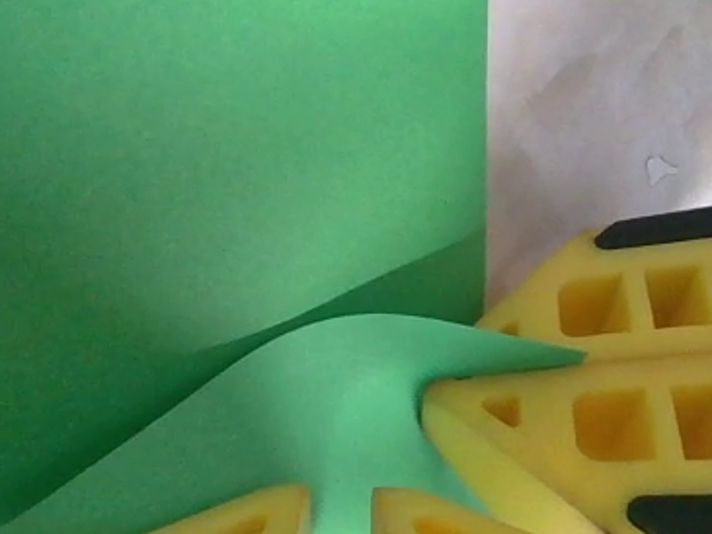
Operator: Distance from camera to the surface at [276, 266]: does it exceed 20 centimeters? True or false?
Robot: False
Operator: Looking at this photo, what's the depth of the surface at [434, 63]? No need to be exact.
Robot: 11 centimeters
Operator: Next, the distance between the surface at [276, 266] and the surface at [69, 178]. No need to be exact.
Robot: 3 centimeters
